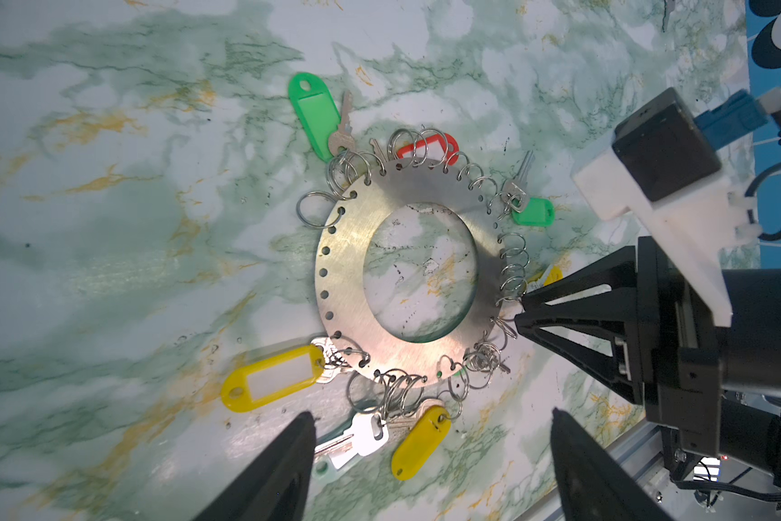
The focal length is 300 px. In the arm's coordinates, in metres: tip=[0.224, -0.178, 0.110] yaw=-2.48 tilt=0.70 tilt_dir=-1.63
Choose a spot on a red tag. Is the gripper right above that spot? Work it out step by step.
Red tag: at (430, 144)
Where the gripper would land: (347, 352)
Gap right in the picture ≈ 0.055 m
Gap up in the picture ≈ 0.124 m
Picture right, in the arm's axes = (cos(yaw), sin(yaw)) = (cos(-2.48), sin(-2.48)) = (-0.789, -0.614)
Picture up, in the arm's axes = (-sin(yaw), cos(yaw)) = (0.614, -0.789)
Move = gap right × picture right + gap up × picture up = 0.055 × (-0.789, -0.614) + 0.124 × (0.614, -0.789) = (0.033, -0.132) m
Goal = tip + move = (0.224, -0.178) + (0.033, -0.132) = (0.257, -0.310) m
Length of the move = √(0.033² + (-0.132)²) = 0.136 m
Lined up (within 0.02 m)? 0.136 ≥ 0.02, so no
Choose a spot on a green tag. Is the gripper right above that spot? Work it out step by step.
Green tag: at (315, 113)
Where the gripper would land: (347, 352)
Gap right in the picture ≈ -0.020 m
Gap up in the picture ≈ 0.127 m
Picture right, in the arm's axes = (cos(yaw), sin(yaw)) = (cos(-2.48), sin(-2.48)) = (-0.789, -0.614)
Picture up, in the arm's axes = (-sin(yaw), cos(yaw)) = (0.614, -0.789)
Move = gap right × picture right + gap up × picture up = -0.020 × (-0.789, -0.614) + 0.127 × (0.614, -0.789) = (0.094, -0.088) m
Goal = tip + move = (0.224, -0.178) + (0.094, -0.088) = (0.318, -0.266) m
Length of the move = √(0.094² + (-0.088)²) = 0.129 m
Lined up (within 0.02 m)? 0.129 ≥ 0.02, so no
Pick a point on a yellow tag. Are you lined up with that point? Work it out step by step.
Yellow tag: at (274, 376)
Where the gripper would land: (347, 352)
Gap right in the picture ≈ -0.038 m
Gap up in the picture ≈ -0.007 m
Picture right, in the arm's axes = (cos(yaw), sin(yaw)) = (cos(-2.48), sin(-2.48)) = (-0.789, -0.614)
Picture up, in the arm's axes = (-sin(yaw), cos(yaw)) = (0.614, -0.789)
Move = gap right × picture right + gap up × picture up = -0.038 × (-0.789, -0.614) + (-0.007) × (0.614, -0.789) = (0.026, 0.029) m
Goal = tip + move = (0.224, -0.178) + (0.026, 0.029) = (0.250, -0.149) m
Length of the move = √(0.026² + 0.029²) = 0.039 m
Lined up (within 0.02 m)? 0.039 ≥ 0.02, so no
